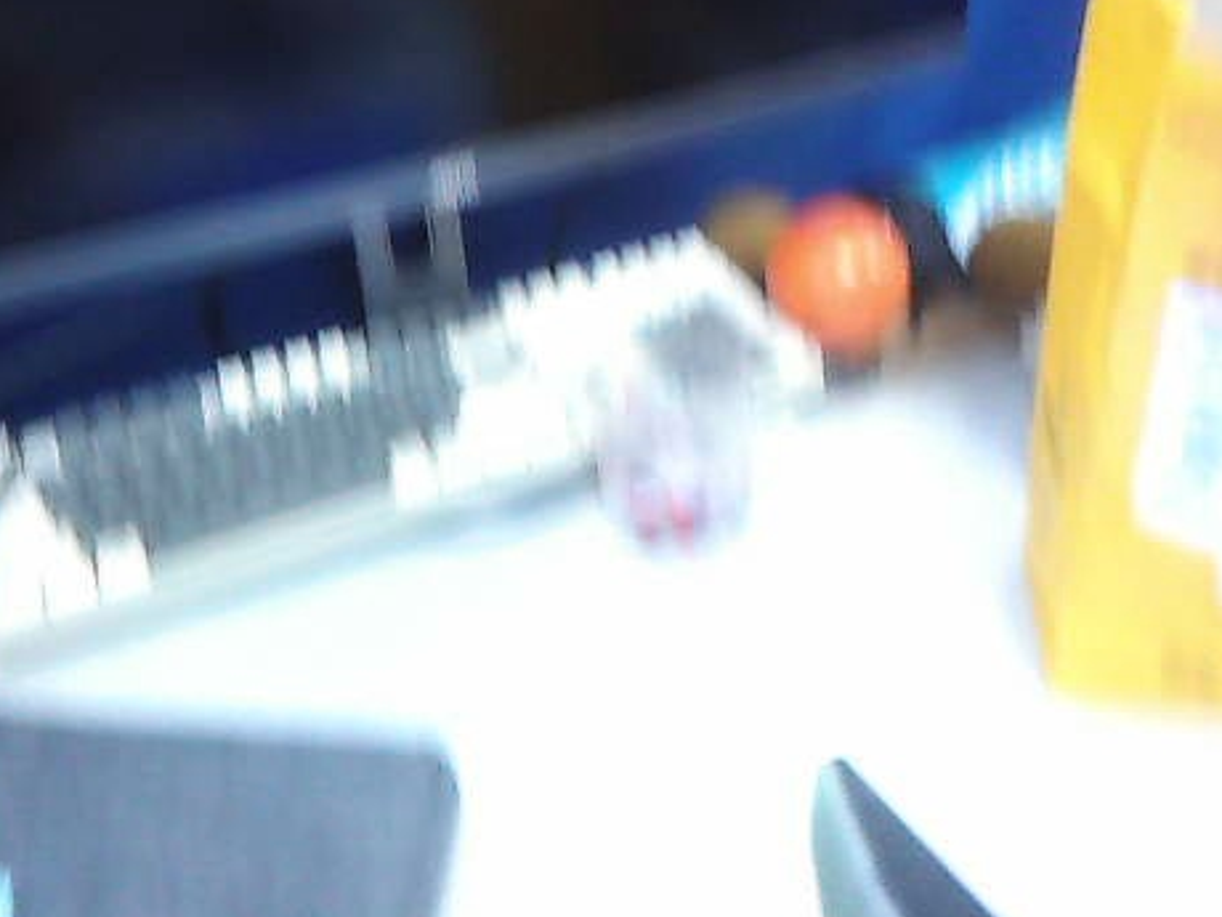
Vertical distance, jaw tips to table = 29.7 centimetres
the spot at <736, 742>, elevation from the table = 0.0 centimetres
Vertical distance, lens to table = 37.1 centimetres
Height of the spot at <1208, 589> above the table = 6.3 centimetres
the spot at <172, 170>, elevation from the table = 20.5 centimetres
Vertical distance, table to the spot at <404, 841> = 2.4 centimetres
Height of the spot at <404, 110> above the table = 20.7 centimetres
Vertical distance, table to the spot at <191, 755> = 2.6 centimetres
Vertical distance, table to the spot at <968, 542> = 0.0 centimetres
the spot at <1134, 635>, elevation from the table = 3.7 centimetres
